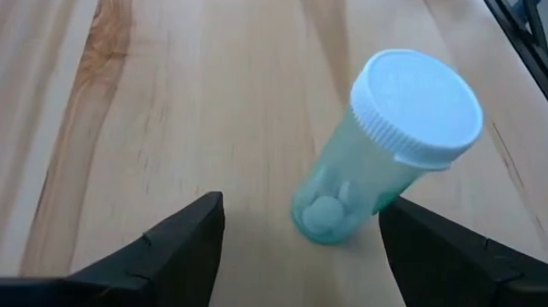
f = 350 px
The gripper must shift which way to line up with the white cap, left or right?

right

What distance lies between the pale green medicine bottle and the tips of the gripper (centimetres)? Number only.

4.9

